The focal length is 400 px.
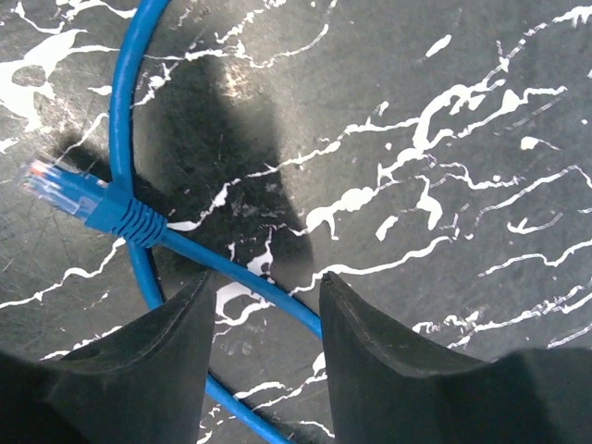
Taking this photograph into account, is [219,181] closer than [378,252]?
Yes

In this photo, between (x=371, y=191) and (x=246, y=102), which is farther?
(x=371, y=191)

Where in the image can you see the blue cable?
(122,112)

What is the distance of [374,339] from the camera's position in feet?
0.276

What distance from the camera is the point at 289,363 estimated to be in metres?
0.180

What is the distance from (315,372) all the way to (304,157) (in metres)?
0.102

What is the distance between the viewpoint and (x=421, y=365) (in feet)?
0.213

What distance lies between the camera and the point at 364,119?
5.78 inches

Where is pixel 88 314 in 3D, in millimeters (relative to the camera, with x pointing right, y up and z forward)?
(-79, -35, 146)

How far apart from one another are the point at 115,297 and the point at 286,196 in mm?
75

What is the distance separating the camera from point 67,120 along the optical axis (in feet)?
0.397

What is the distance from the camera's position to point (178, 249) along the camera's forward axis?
14.3 centimetres

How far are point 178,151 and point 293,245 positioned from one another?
57 millimetres

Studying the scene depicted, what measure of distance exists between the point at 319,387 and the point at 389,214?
3.53 inches

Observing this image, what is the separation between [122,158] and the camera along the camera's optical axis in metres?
0.126

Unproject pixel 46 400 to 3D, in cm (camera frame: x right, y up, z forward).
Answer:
(-2.7, -1.9, 4.1)

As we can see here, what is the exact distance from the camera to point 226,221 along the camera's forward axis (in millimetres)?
147

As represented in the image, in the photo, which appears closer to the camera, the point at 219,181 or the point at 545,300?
the point at 219,181
